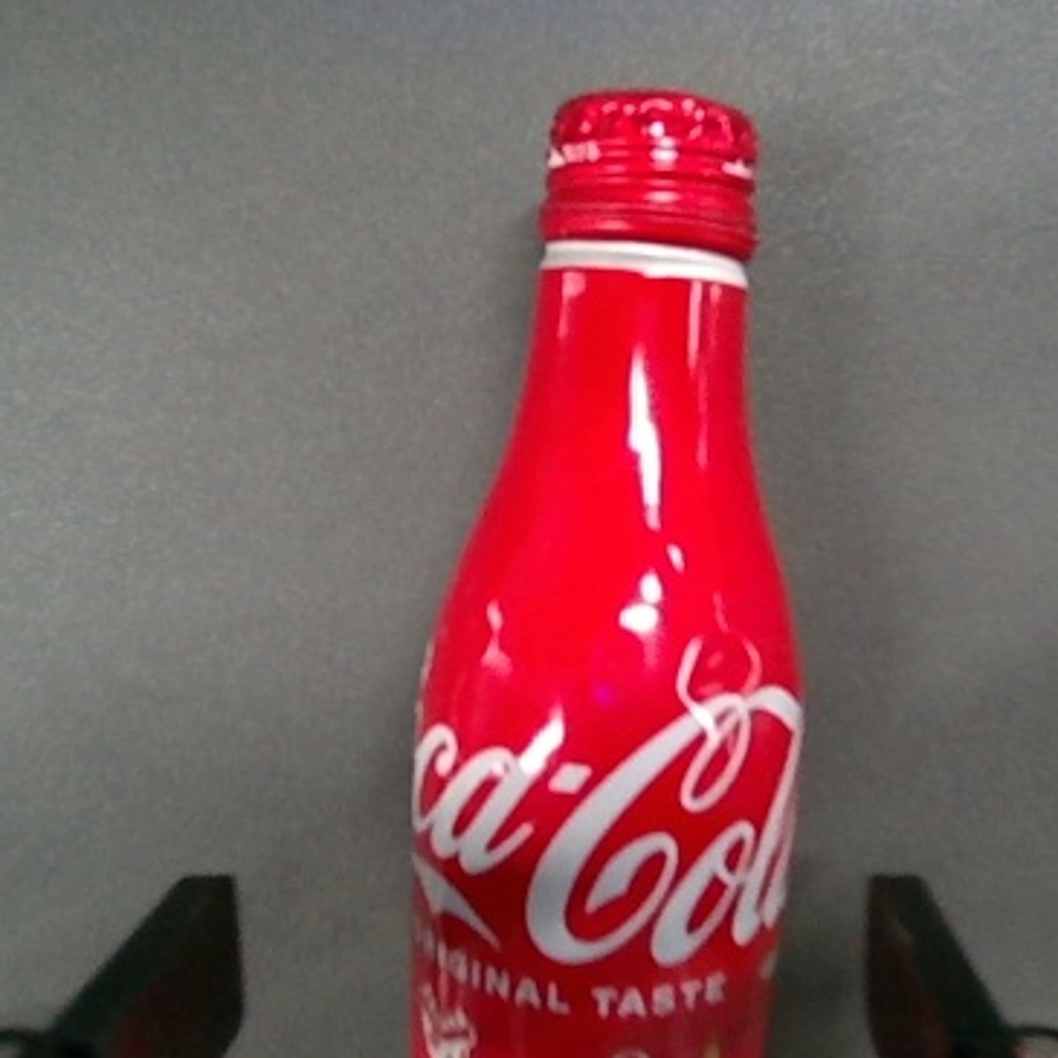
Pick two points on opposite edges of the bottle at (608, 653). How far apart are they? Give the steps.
Actual span ≈ 4.6 cm
Edges: (431, 646), (796, 661)
Span in pixels = √((796 - 431)² + (661 - 646)²) = 365 px
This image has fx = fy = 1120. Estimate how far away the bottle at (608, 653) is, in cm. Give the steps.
Depth = focal length × actual span / span in pixels = 1120 × 4.6 / 365 = 14.1 cm
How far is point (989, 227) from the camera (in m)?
0.171
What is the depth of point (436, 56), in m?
0.169
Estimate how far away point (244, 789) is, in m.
0.182
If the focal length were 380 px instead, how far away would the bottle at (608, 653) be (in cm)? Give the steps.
Depth = focal length × actual span / span in pixels = 380 × 4.6 / 365 = 4.8 cm
